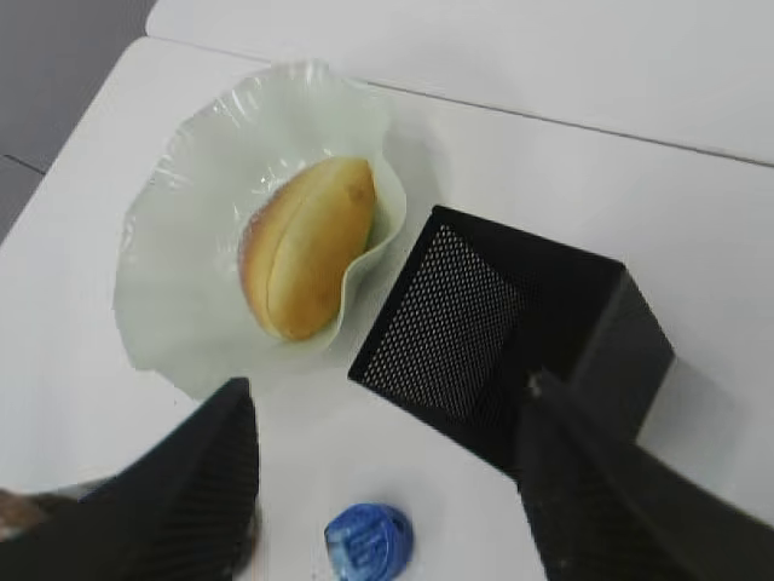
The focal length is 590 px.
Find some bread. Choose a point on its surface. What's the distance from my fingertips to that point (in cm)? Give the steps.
Where the fingertips would meet: pixel (384, 393), depth ~ 12.1 cm
Bread: pixel (304, 248), depth ~ 30.3 cm
Ahead = object depth - fingertip depth = 30.3 - 12.1 = 18.2 cm
Right of the fingertips ~ -4.3 cm
Down from the fingertips ~ -3.6 cm
Straight-line distance = sqrt(ahead**2 + right**2 + down**2) = sqrt(18.2**2 + (-4.3)**2 + (-3.6)**2) = 19.0 cm
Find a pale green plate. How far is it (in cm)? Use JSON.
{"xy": [183, 279], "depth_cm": 40.8}
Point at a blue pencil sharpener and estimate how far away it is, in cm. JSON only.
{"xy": [369, 540], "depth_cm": 27.8}
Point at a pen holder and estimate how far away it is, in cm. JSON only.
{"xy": [484, 328], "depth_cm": 26.4}
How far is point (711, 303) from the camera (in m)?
0.255
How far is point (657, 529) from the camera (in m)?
0.068
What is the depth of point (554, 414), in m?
0.099
